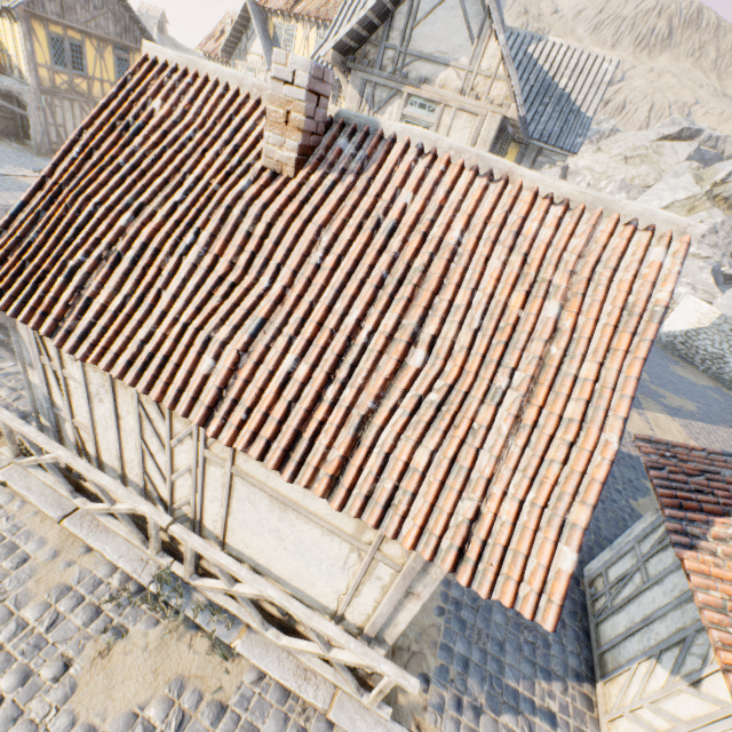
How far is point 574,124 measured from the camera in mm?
11844

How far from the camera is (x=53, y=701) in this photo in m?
3.98

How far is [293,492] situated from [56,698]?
3479 millimetres

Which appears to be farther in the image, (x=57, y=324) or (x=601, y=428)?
(x=57, y=324)

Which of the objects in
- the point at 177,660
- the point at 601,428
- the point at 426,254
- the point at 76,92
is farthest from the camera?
the point at 76,92

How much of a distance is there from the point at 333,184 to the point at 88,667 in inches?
253

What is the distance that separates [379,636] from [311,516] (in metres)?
1.96

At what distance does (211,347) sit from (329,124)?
3.32 meters

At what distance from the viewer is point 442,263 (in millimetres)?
4078

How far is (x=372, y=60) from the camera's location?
9.23 m

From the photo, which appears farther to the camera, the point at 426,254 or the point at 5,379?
the point at 5,379

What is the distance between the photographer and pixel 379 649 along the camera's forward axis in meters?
4.61

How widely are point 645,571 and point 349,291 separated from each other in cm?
632

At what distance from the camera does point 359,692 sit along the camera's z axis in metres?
4.56

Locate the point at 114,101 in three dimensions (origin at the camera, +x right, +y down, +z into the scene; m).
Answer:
(-3.64, -3.83, 5.30)

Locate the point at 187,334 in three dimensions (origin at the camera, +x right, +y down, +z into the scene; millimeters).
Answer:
(-2025, -356, 4141)

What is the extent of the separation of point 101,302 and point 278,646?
4930 millimetres

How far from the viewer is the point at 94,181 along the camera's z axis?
16.0 ft

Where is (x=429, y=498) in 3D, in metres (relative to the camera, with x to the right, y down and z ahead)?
(0.59, 1.23, 3.40)

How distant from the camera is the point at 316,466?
3.57m

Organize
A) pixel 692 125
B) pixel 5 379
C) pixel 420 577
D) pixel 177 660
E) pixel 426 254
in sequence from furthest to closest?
1. pixel 692 125
2. pixel 5 379
3. pixel 177 660
4. pixel 426 254
5. pixel 420 577

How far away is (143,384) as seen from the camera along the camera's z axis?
3.95 m

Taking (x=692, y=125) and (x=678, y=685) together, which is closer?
(x=678, y=685)
